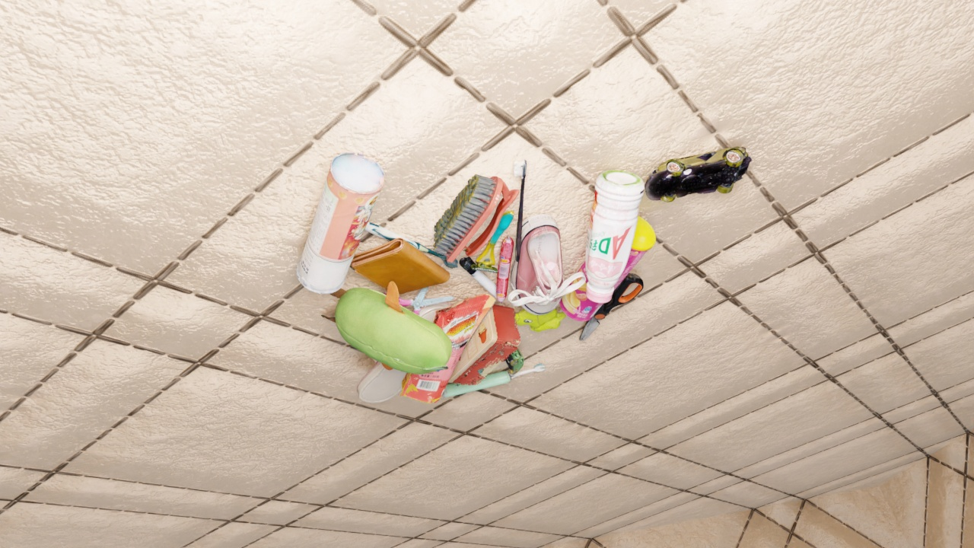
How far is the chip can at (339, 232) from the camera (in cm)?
92.5
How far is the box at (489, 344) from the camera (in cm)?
125.7
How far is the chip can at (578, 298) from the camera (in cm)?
114.1
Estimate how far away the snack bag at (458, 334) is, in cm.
117.6
